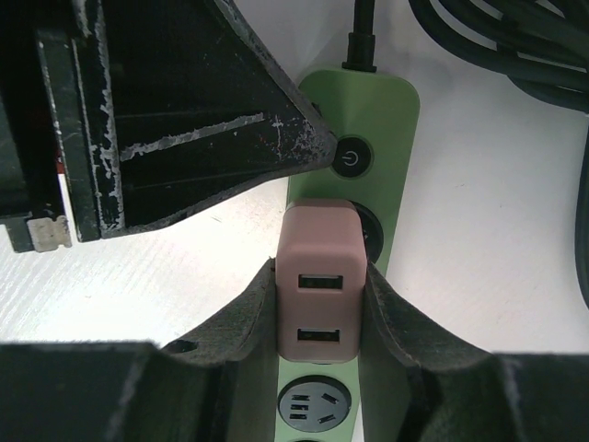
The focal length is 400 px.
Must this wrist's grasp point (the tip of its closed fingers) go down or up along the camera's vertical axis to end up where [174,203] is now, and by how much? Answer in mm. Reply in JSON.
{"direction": "up", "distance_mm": 22}

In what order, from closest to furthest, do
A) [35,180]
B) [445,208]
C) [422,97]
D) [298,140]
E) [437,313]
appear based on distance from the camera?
[35,180], [298,140], [422,97], [445,208], [437,313]

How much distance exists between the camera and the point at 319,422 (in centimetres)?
19.6

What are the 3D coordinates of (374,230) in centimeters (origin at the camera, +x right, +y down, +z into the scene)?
(3.1, 0.4, 15.2)

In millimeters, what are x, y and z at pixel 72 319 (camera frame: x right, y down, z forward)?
(-112, 49, 208)

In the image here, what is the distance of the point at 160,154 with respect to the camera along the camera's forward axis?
10.0 centimetres

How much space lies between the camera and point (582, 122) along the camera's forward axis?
0.163m

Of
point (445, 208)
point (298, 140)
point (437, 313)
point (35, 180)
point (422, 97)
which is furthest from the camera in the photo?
point (437, 313)

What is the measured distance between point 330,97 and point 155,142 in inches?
2.48

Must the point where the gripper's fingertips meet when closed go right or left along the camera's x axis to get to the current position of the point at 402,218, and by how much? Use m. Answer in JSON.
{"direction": "right", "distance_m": 0.041}

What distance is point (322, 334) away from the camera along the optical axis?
0.122 m

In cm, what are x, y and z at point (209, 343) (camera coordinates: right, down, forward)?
(-1.6, 2.3, 7.6)

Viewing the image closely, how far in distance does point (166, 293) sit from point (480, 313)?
0.536ft

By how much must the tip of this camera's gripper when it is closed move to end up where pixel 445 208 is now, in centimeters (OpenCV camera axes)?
(6.1, -2.3, 3.1)

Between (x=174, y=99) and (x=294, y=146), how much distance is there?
0.042m

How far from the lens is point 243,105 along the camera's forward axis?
0.107m

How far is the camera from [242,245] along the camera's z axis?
0.190 metres

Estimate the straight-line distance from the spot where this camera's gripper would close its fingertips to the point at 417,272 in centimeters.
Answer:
6.9

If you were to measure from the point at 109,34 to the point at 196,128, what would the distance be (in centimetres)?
2.8

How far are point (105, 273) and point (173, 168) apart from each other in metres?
0.116

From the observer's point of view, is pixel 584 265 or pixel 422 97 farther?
pixel 584 265

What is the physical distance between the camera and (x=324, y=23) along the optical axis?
0.150 meters

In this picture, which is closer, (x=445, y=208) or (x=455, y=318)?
(x=445, y=208)

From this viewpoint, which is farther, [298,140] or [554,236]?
[554,236]

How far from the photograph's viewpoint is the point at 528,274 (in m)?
0.195

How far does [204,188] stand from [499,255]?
0.494ft

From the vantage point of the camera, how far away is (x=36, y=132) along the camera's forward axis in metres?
0.081
